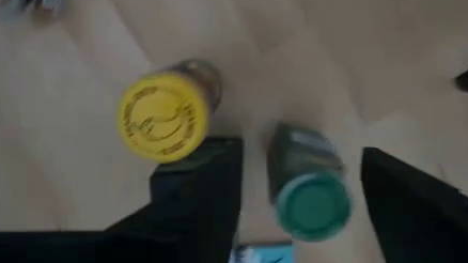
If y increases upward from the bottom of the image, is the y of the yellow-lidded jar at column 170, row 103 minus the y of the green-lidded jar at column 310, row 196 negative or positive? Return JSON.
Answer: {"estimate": "positive"}
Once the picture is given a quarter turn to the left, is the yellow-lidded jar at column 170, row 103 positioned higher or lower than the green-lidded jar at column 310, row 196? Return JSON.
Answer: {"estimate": "lower"}
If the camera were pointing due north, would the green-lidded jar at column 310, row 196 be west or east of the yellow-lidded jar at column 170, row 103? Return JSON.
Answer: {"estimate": "east"}
